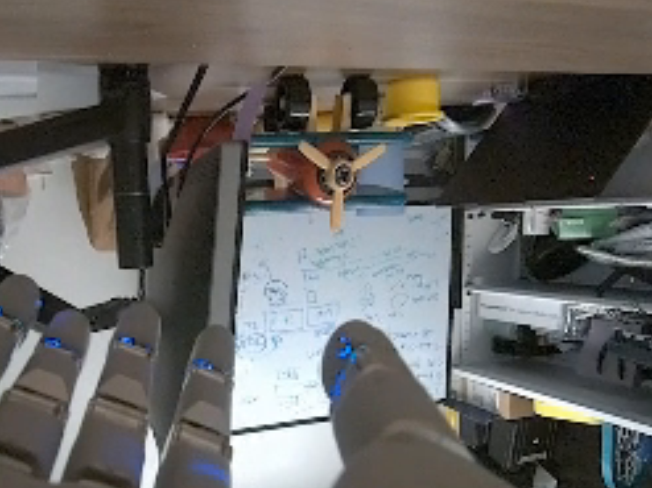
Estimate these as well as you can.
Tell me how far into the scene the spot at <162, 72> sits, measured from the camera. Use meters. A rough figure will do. In camera coordinates, the spot at <162, 72> has a depth of 0.6 metres.
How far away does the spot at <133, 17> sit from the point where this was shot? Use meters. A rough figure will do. The spot at <133, 17> is at a depth of 0.4 metres.
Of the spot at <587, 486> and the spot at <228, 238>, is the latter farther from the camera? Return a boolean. false
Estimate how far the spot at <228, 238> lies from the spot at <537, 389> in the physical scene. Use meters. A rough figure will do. Measured point to point, the spot at <537, 389> and the spot at <228, 238> are 2.0 metres apart.
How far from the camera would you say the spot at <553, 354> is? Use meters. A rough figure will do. The distance from the camera to the spot at <553, 354> comes out to 2.5 metres.
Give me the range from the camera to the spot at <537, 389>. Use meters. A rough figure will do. The spot at <537, 389> lies at roughly 2.3 metres from the camera.
